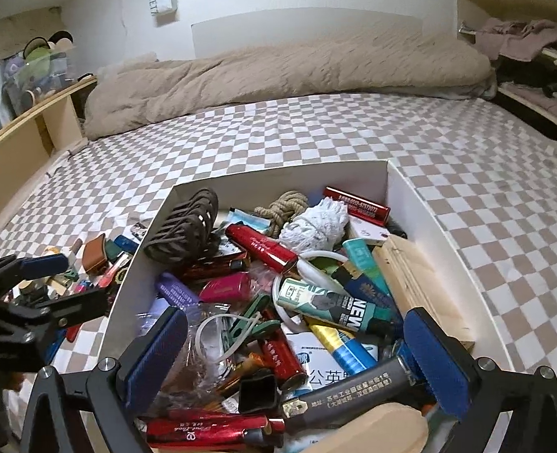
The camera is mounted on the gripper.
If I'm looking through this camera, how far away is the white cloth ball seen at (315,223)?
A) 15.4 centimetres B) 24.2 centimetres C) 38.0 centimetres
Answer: B
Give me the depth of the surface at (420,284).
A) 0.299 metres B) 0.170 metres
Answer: B
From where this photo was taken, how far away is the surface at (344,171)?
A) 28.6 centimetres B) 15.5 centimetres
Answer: A
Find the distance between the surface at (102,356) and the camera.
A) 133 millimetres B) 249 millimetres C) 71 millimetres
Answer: A
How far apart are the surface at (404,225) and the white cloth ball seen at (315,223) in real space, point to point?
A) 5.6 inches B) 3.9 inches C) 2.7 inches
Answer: B
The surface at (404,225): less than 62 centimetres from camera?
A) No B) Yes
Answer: B
